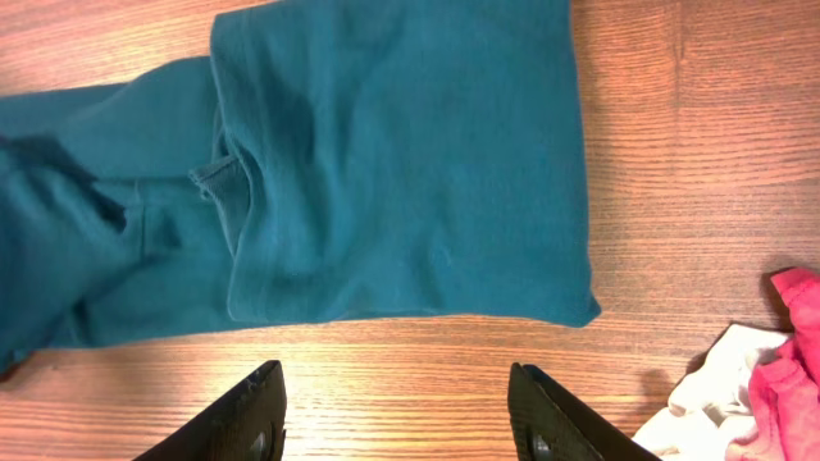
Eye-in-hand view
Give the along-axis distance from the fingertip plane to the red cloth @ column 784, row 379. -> 0.094 meters
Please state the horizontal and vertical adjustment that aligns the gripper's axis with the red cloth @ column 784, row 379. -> right: 0.198 meters, then down: 0.091 meters
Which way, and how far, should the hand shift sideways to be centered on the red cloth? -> right: 0.198 meters
